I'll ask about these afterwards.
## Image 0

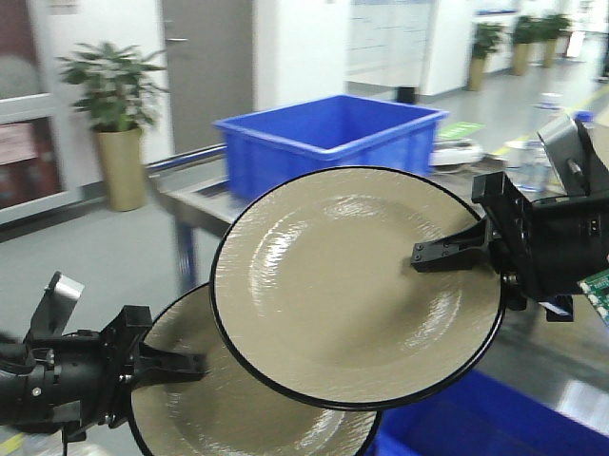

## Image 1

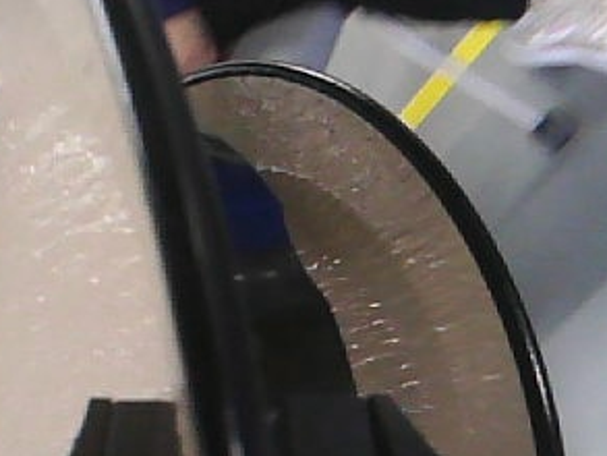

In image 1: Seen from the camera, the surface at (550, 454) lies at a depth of 10 in.
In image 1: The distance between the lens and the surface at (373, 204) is 11 in.
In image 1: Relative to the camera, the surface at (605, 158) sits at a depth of 62 in.
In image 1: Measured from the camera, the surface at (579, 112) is 64 in away.
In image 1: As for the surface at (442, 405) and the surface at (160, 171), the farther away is the surface at (442, 405).
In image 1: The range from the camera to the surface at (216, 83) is 12 in.
